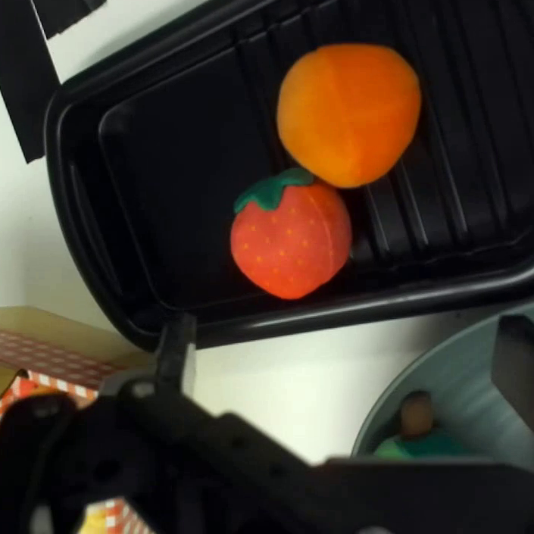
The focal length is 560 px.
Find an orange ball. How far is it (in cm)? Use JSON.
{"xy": [348, 110], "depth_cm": 19.8}
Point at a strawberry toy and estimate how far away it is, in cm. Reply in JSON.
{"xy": [291, 226], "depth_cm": 21.7}
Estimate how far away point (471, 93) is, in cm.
21.3
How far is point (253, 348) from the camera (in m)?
0.305
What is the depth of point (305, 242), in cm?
21.7
